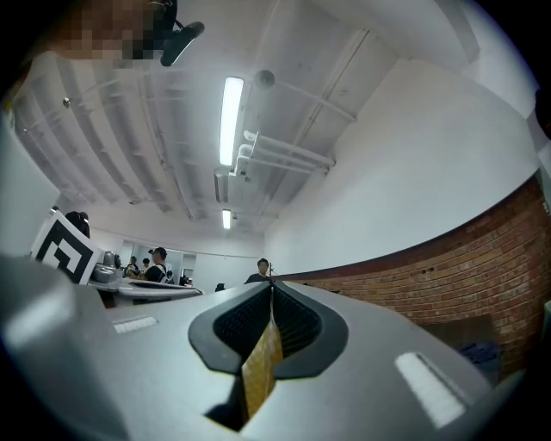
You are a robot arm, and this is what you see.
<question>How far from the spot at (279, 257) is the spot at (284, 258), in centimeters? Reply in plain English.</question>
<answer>In the real scene, the spot at (284, 258) and the spot at (279, 257) are separated by 35 centimeters, point to point.</answer>
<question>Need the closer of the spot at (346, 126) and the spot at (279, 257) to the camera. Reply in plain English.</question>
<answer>In this photo, of the spot at (346, 126) and the spot at (279, 257), the one closer to the camera is the spot at (346, 126).</answer>
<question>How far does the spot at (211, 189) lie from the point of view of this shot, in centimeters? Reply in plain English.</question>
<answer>The depth of the spot at (211, 189) is 301 centimeters.</answer>
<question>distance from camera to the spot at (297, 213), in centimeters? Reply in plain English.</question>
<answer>The spot at (297, 213) sits 268 centimeters from the camera.</answer>
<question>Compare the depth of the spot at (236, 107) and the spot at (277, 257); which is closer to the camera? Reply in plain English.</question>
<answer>Of the spot at (277, 257) and the spot at (236, 107), the one nearer the lens is the spot at (236, 107).</answer>
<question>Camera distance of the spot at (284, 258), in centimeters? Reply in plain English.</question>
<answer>Seen from the camera, the spot at (284, 258) lies at a depth of 300 centimeters.</answer>
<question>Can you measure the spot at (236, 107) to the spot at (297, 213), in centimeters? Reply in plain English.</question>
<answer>The estimated distance from the spot at (297, 213) to the spot at (236, 107) is 210 centimeters.</answer>
